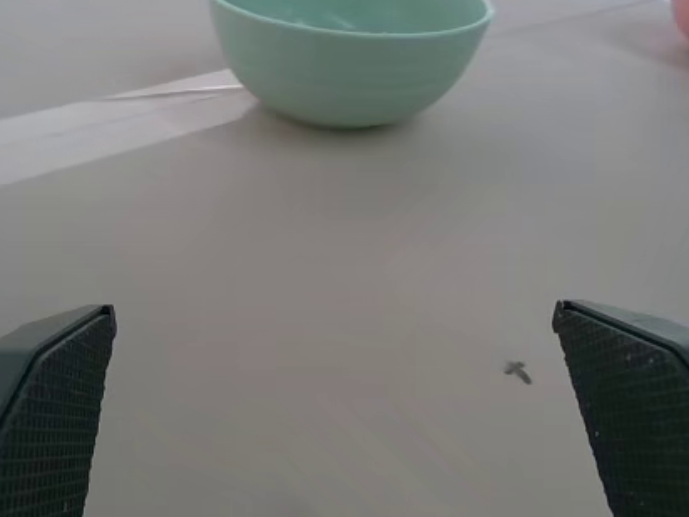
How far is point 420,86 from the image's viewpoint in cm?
32.0

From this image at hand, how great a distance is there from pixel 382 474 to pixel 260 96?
214 millimetres

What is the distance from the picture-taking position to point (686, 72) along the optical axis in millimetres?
508

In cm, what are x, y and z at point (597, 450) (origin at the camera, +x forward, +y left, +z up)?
(9.5, -3.5, -2.7)

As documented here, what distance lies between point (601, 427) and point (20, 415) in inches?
2.97

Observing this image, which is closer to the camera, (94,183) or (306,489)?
(306,489)

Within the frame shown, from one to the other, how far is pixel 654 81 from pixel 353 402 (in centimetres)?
39.8

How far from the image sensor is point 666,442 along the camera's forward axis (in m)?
0.08

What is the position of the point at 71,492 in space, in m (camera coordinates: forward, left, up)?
(0.079, 0.034, -0.029)

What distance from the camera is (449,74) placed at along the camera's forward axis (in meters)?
0.33

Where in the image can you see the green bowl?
[348, 37]

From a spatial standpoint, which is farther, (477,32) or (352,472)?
(477,32)

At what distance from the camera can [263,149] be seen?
330mm

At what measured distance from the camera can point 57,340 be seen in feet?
0.27

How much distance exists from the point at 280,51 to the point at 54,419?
24.9 centimetres

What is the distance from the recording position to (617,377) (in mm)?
91

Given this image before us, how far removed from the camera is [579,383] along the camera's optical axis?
0.333ft
